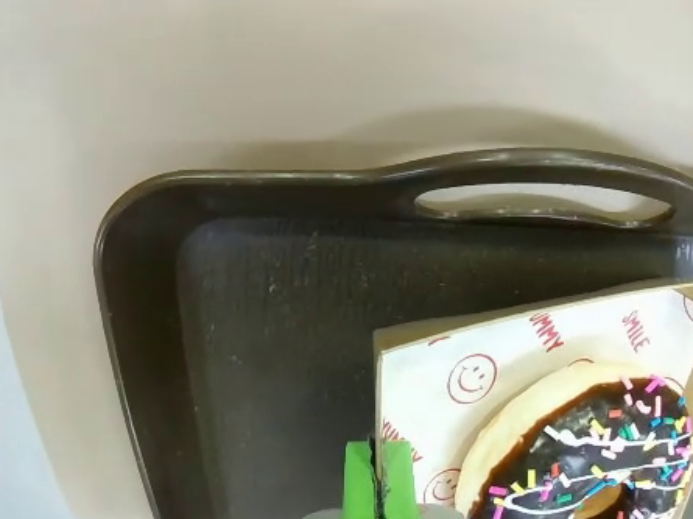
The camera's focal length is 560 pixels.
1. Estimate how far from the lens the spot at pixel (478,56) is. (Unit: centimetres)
17.6 cm
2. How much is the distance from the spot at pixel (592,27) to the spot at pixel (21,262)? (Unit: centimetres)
23.4 cm
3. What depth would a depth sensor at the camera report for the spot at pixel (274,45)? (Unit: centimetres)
17.7 cm
